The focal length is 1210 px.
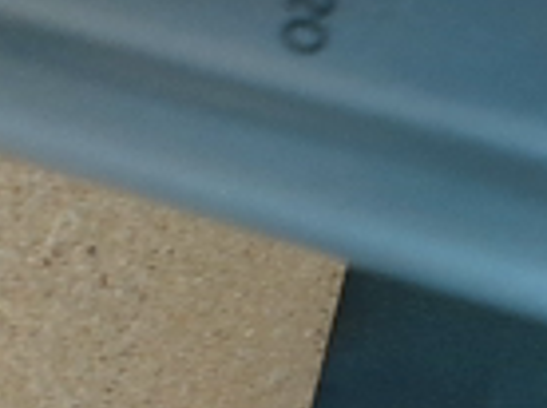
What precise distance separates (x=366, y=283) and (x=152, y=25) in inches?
15.15

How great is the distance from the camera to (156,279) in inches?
12.61

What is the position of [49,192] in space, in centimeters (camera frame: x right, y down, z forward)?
(-4.7, -0.2, 26.6)

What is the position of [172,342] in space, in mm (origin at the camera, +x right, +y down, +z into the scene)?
(-28, 38, 340)

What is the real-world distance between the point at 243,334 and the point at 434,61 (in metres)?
0.32

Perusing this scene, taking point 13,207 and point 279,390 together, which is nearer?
point 13,207

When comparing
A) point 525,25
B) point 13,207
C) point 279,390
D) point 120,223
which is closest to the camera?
point 525,25

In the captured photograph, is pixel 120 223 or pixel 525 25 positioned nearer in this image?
pixel 525 25

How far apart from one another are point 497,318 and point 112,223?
18.7 cm

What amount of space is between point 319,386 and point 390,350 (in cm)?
3.3

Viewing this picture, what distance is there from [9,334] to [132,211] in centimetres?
4.7

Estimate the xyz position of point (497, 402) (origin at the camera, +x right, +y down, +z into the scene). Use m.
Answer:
(0.081, 0.072, 0.432)

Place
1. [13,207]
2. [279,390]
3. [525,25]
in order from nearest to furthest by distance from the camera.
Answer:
1. [525,25]
2. [13,207]
3. [279,390]

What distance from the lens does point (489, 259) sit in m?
0.07

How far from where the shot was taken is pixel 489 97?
6.9cm

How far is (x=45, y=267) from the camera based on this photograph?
0.893 feet

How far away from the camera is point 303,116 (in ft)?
0.24

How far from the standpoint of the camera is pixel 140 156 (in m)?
0.08

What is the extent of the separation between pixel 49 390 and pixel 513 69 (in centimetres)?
23.5

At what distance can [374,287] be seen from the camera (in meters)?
0.45

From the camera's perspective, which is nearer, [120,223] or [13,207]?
[13,207]

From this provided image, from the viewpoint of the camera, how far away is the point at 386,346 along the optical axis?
452 mm

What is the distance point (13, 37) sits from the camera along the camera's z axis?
7.8 cm
